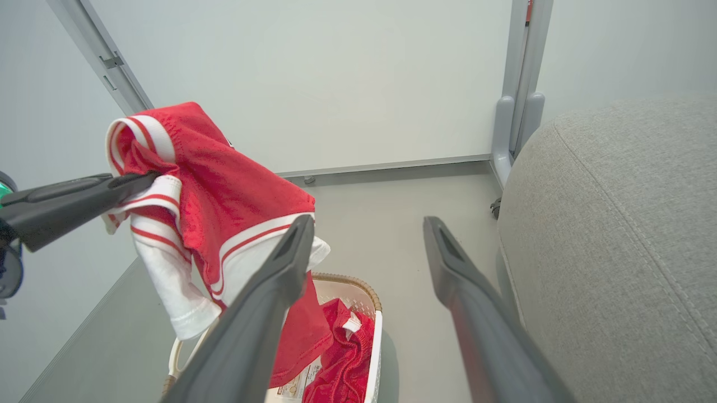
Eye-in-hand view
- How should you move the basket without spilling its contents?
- Grip the rim and keep it level.
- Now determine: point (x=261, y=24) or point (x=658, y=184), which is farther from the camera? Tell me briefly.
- Point (x=261, y=24), I'd say.
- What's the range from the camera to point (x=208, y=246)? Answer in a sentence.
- It's 19.3 cm away.
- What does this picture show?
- A dark gripper on the left holds up a red and white piece of fabric above a light basket with more red fabric inside, with a grey upholstered piece on the right and another gripper's fingers in the foreground.
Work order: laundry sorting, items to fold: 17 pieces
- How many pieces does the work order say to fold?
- The work order says to fold 17 pieces.
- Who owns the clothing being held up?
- I can't tell who owns it from the photo.
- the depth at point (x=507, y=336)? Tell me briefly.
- Estimated at 6.1 cm.
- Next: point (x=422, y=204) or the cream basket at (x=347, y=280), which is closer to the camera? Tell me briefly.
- The cream basket at (x=347, y=280), it seems.
